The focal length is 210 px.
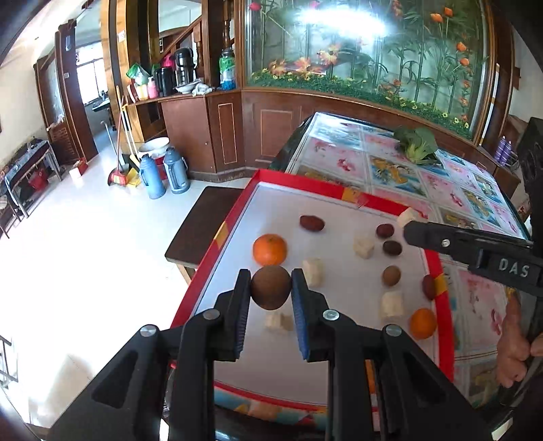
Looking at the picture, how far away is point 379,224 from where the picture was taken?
0.264 meters

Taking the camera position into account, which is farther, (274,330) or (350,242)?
(350,242)

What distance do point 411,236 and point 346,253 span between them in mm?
103

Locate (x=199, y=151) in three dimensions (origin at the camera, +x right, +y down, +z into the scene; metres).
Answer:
(-0.518, -0.538, 1.435)

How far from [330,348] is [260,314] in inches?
4.73

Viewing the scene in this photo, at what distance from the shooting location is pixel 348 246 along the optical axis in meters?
0.233

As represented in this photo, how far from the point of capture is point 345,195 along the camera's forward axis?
0.902 feet

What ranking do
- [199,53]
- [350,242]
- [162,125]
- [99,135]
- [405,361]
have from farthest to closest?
[99,135] > [162,125] > [199,53] > [350,242] > [405,361]

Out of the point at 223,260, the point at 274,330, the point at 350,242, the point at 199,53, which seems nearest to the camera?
the point at 274,330

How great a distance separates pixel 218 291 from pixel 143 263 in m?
1.153

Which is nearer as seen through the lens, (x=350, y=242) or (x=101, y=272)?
(x=350, y=242)

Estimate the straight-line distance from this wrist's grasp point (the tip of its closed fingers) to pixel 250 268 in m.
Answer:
0.079

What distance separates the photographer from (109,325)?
778 mm

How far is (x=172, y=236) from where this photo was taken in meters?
1.230

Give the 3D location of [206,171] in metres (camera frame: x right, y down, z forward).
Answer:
(-0.488, -0.410, 1.549)

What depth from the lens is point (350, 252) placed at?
0.226 metres

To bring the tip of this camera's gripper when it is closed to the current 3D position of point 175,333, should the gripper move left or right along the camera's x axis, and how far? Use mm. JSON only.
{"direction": "left", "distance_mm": 37}

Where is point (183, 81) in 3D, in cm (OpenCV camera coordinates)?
(-65.8, -108.7, 123.3)

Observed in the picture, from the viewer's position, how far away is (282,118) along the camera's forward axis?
4.174 feet

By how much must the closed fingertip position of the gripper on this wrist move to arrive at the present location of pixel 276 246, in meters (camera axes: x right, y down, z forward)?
(0.007, -0.014, 0.063)

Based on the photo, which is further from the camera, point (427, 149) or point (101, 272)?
point (101, 272)

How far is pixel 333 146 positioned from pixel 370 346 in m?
0.452

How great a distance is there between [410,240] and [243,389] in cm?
17.1

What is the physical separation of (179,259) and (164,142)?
1359 millimetres

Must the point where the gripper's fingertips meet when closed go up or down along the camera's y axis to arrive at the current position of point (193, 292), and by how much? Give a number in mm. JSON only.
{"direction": "down", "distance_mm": 25}

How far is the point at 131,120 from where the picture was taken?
139.7 cm

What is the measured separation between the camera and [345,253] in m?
0.225
